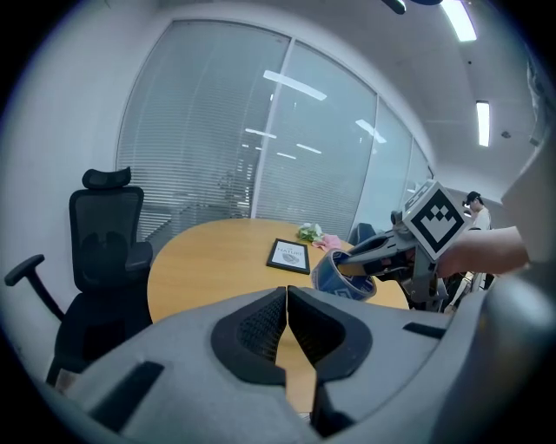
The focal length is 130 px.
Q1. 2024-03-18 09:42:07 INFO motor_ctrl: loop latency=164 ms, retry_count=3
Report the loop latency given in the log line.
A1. The loop latency is 164 ms.

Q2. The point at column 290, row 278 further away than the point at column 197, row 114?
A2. Nope.

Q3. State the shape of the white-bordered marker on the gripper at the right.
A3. Square, tilted like a diamond.

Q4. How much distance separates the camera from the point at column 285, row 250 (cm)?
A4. 53.4

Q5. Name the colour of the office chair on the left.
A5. The office chair on the left is black.

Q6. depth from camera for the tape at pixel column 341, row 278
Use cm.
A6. 14.4

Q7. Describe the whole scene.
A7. This is a fisheye view of an office room with a wooden table, a black chair on the left and tall glass panels with blinds behind. A framed picture and some green and pink items are on the table, and a second gripper on the right is at a blue round object. A person in a dark cap stands in the background on the right, and dark gripper jaws fill the bottom of the view.

